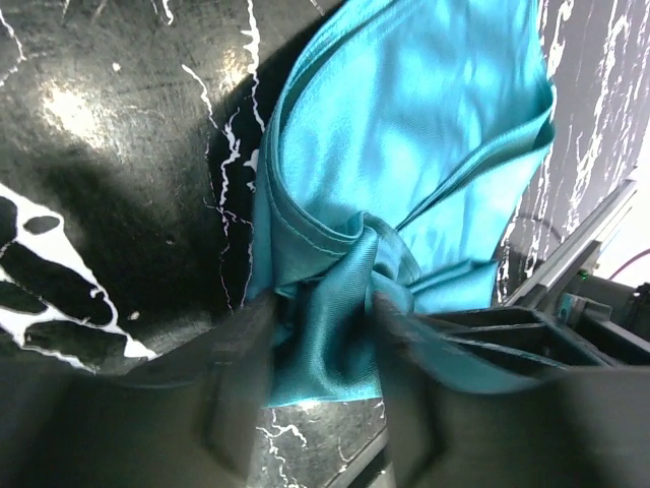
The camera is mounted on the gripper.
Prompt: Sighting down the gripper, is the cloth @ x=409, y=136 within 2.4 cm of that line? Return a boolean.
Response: False

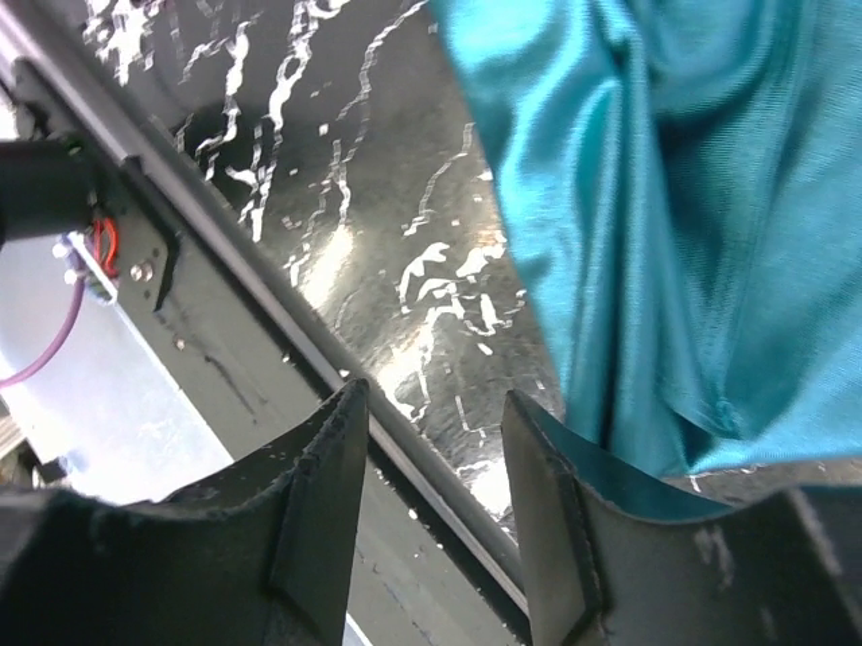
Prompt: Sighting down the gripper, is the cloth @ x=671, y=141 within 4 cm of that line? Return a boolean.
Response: False

